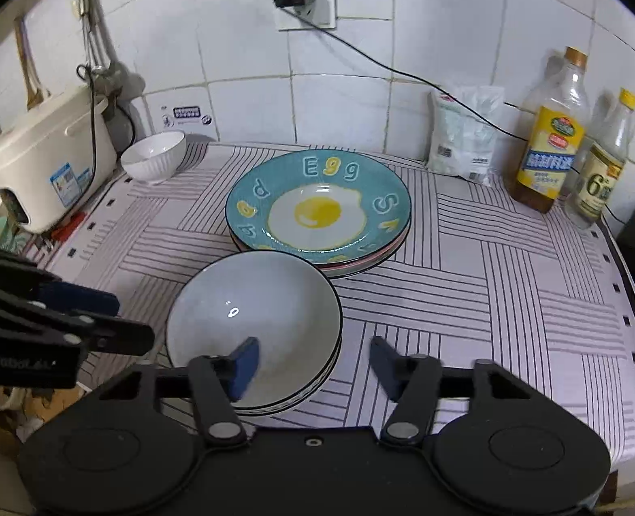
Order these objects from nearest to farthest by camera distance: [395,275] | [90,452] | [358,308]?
[90,452] → [358,308] → [395,275]

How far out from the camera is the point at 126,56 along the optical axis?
0.392 meters

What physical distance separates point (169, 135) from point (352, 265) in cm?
41.7

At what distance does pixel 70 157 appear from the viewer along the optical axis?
14.24 inches

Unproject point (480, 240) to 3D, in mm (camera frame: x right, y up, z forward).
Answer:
(203, 24, 341)

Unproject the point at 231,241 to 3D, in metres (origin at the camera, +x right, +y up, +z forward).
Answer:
(-0.102, 0.020, 0.351)

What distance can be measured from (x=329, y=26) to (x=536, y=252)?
413 mm

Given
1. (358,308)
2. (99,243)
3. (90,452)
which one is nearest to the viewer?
(90,452)

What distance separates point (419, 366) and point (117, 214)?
48.3 cm

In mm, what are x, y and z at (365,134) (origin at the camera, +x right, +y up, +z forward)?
(77, 201, 461)

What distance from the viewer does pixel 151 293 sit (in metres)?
0.305

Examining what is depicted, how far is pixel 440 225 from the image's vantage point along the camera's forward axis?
35.8cm

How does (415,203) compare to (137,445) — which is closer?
(137,445)

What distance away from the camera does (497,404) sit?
59 mm

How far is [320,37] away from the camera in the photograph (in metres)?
0.349

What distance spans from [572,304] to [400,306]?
0.236m

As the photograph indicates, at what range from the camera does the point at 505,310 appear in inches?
10.83

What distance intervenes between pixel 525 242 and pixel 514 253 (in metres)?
0.035

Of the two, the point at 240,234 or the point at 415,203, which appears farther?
the point at 415,203

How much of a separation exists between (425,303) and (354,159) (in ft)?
0.664

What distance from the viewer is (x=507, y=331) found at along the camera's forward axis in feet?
0.850

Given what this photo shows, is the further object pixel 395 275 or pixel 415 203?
pixel 415 203

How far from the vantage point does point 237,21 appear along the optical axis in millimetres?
342
